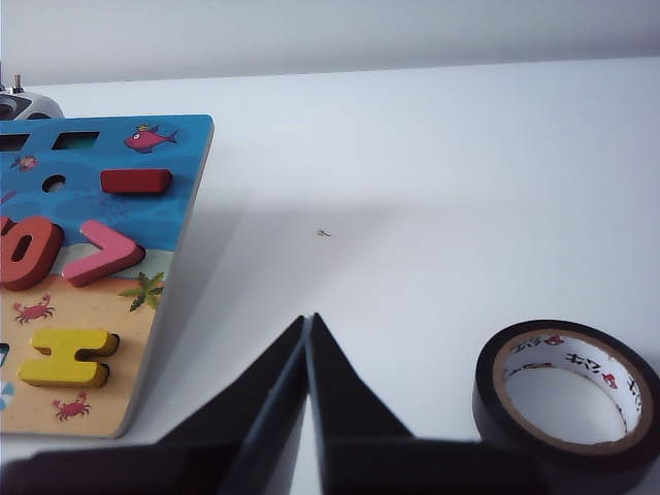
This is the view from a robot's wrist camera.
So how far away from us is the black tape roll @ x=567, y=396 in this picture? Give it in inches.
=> ~7.6 inches
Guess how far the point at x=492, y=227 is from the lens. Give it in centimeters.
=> ~28.6 centimeters
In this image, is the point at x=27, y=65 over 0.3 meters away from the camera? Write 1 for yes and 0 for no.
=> 1
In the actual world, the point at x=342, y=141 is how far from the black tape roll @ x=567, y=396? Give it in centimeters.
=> ~26.9 centimeters
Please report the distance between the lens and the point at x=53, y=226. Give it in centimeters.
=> ~23.3 centimeters
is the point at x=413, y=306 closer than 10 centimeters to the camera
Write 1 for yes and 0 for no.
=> 0
